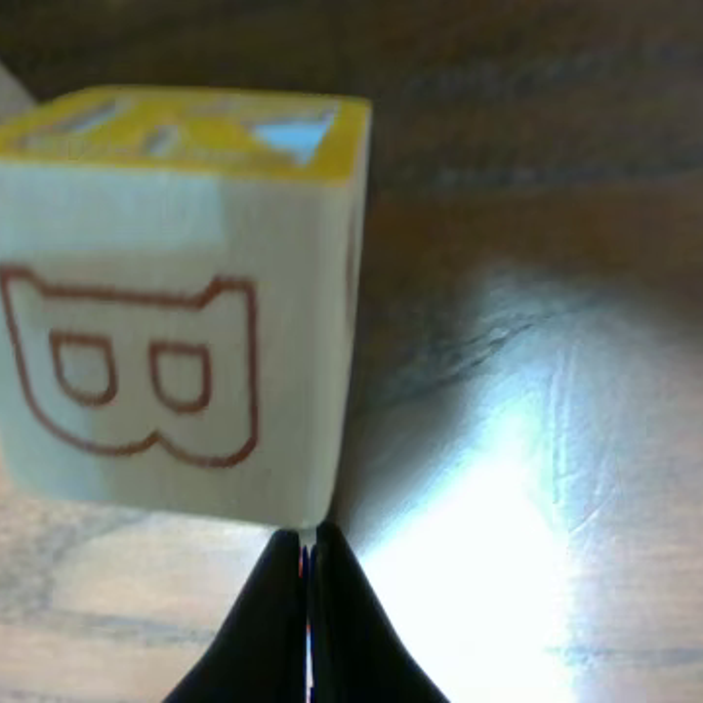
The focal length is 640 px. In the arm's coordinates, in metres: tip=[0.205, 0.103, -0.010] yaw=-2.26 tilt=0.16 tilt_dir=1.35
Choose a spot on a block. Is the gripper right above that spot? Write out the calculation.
Block: at (149, 211)
Where the gripper would land: (301, 549)
Offset right in the image: about -0.006 m
Offset up in the image: about 0.064 m
Image right, in the arm's axes = (cos(yaw), sin(yaw)) = (cos(-2.26), sin(-2.26)) = (-0.636, -0.772)
Image up, in the arm's axes = (-sin(yaw), cos(yaw)) = (0.772, -0.636)
Move = offset right * image right + offset up * image up = -0.006 * (-0.636, -0.772) + 0.064 * (0.772, -0.636) = (0.053, -0.036) m
Target = tip + move = (0.205, 0.103) + (0.053, -0.036) = (0.258, 0.067) m
Distance to move = sqrt(0.053^2 + (-0.036)^2) = 0.064 m
Lined up (within 0.02 m)? 0.064 >= 0.02, so no
